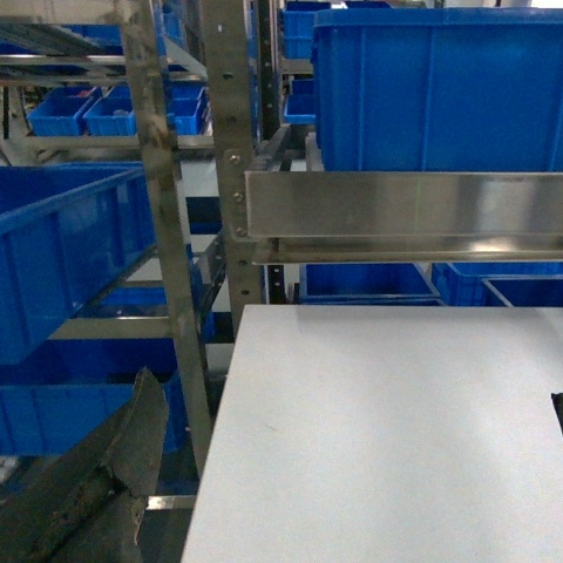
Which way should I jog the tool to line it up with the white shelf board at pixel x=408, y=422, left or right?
right
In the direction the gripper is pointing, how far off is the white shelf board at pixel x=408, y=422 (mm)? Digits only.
240
